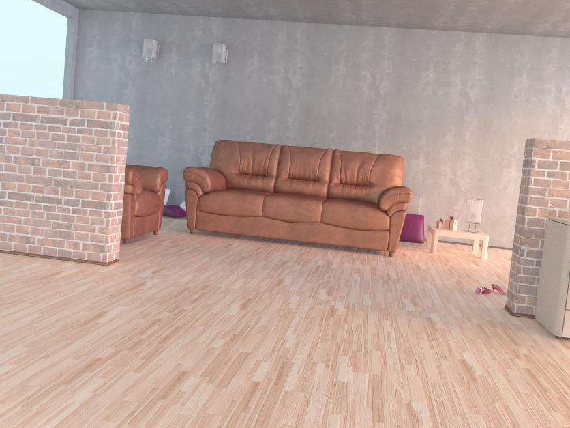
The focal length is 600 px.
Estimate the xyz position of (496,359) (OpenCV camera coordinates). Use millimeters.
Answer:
(942, 646, 2715)

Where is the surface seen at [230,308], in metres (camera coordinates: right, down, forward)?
(-0.29, 0.49, 3.15)

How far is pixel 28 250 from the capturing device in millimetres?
4029

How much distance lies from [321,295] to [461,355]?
1.13m

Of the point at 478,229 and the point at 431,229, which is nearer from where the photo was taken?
the point at 431,229

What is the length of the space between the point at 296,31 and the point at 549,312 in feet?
16.5

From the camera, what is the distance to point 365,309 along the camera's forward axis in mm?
3423

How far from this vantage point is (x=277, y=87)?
7365 mm

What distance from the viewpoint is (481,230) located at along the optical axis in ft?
23.5

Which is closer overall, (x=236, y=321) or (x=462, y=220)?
(x=236, y=321)

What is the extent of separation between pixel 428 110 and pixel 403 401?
18.1 ft

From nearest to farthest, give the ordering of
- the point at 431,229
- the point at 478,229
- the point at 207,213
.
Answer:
the point at 207,213 → the point at 431,229 → the point at 478,229

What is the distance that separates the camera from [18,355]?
2.19 m

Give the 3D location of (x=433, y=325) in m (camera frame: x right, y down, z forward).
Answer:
(0.79, 0.59, 3.22)

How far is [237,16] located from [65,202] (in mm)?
4129

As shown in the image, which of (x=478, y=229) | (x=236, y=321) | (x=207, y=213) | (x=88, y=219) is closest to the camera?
(x=236, y=321)

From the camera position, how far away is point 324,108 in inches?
288

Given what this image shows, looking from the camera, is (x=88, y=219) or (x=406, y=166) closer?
(x=88, y=219)

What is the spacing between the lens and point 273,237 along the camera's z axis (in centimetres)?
574

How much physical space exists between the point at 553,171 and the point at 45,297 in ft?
9.48

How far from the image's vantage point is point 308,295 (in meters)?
3.65

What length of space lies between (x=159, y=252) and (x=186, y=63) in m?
3.61

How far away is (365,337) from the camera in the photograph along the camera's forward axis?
9.38 ft
